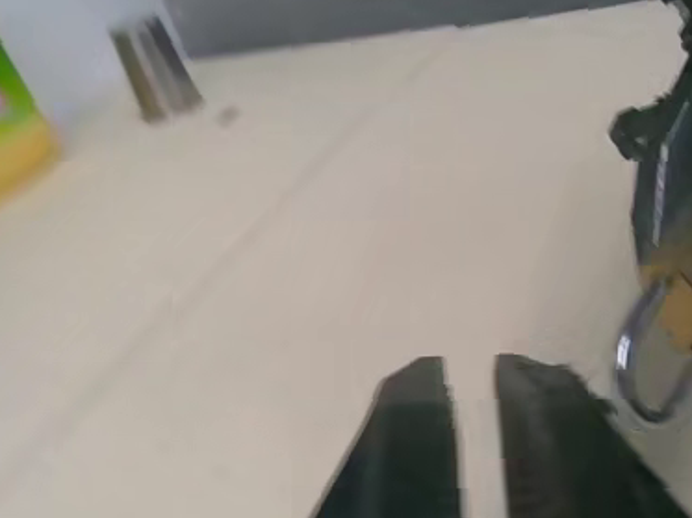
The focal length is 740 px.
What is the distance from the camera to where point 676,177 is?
4.96 inches

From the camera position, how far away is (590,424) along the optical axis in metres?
0.073

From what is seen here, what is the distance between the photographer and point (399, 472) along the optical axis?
0.070 metres

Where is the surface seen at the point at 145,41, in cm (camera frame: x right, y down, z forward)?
(-13.7, -14.9, 52.8)

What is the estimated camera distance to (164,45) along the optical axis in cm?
53.7

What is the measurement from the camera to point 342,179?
391mm

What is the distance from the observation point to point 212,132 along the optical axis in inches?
20.01

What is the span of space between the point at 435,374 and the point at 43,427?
0.759ft

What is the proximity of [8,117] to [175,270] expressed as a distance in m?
0.212

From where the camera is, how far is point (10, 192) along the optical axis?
50.4cm

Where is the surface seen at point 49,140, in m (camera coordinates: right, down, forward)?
(-0.202, -0.080, 0.524)

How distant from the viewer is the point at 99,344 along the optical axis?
0.319 m

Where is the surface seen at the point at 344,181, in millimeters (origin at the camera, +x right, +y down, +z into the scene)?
(0, -40, 388)

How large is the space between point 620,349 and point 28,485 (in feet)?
0.708

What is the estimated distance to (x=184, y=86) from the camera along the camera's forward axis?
55.3 centimetres
